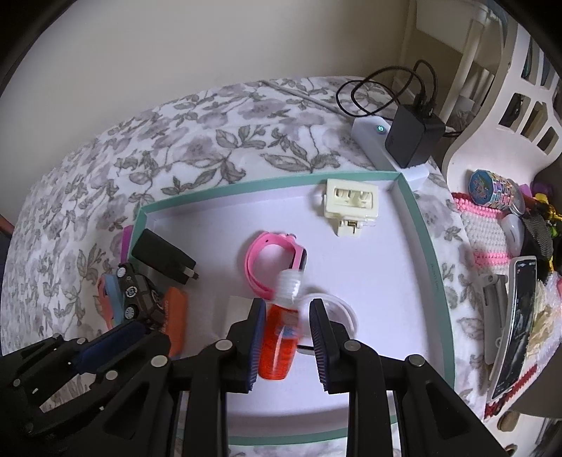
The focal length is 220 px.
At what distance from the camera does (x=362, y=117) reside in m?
0.24

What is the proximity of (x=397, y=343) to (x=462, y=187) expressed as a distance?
255mm

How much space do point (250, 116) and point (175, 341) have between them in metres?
0.32

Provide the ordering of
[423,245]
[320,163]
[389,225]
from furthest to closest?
[320,163] > [389,225] > [423,245]

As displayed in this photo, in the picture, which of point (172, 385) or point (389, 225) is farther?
point (389, 225)

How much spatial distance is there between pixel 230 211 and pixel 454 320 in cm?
26.5

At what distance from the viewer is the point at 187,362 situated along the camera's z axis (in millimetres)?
71

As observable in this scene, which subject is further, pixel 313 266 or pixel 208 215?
pixel 208 215

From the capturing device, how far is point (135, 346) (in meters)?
0.09

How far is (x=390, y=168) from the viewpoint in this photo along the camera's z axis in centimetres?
21.2

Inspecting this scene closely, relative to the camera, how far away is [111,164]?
286mm

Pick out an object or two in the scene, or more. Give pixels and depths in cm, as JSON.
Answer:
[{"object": "red bottle", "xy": [281, 338], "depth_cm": 12.7}, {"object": "power strip", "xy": [383, 148], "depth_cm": 21.5}]

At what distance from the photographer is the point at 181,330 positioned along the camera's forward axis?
0.17 meters

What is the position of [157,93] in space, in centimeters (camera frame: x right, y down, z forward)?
(-28.4, -34.5, 32.7)

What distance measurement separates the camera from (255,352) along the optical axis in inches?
3.31

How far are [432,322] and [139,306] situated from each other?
0.25m

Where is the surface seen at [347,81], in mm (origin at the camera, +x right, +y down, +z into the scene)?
(127, -337, 330)

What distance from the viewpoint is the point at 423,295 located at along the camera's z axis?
174 millimetres
